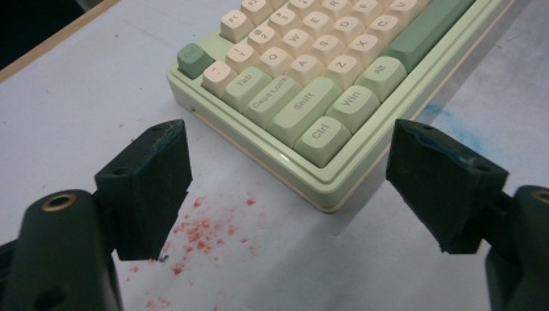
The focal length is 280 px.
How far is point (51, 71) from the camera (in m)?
0.295
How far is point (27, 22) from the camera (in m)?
1.256
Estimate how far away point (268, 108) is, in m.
0.144
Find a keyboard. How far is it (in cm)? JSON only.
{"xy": [306, 74], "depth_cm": 15.1}
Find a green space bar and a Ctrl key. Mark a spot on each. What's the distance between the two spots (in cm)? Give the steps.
Green space bar: pixel (411, 47), depth ≈ 14.3 cm
Ctrl key: pixel (325, 139), depth ≈ 12.7 cm
Gap across the image ≈ 6.8 cm
Depth gap = 14.3 - 12.7 = 1.6 cm
Straight-line distance = √(gap across the image² + depth gap²) = √(6.8² + 1.6²) = 7.0 cm
